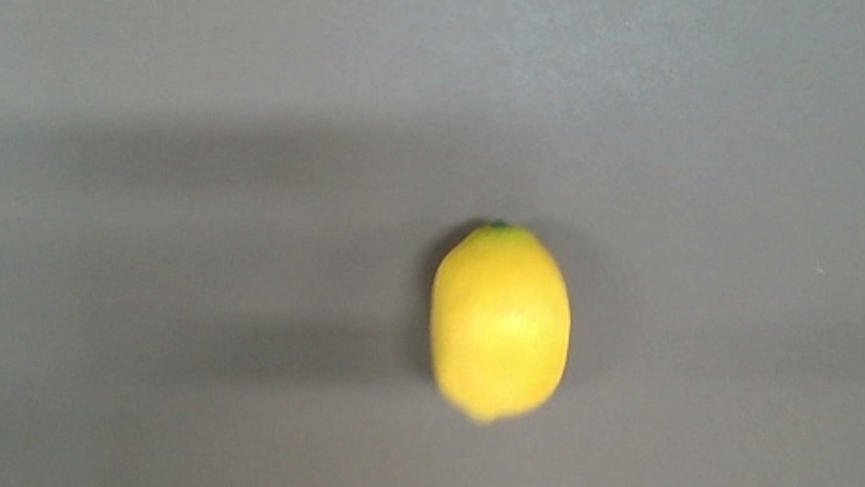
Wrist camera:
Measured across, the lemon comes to 58 mm.
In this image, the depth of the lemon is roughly 288 mm.
